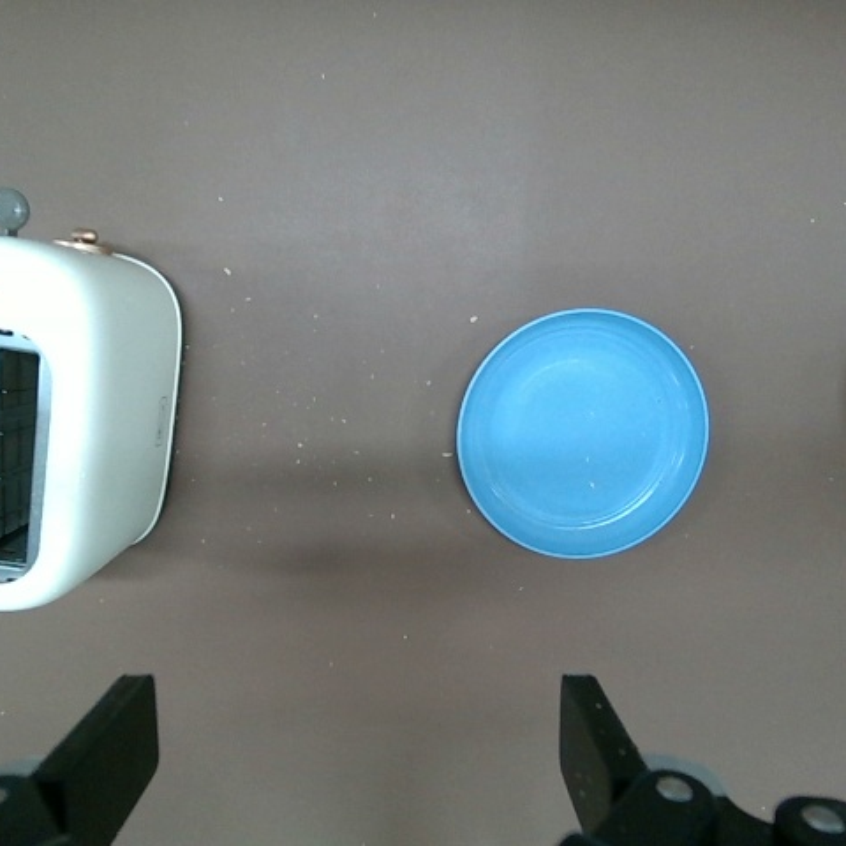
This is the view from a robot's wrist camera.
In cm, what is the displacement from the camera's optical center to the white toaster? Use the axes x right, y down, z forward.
(-17.9, -1.4, 40.1)

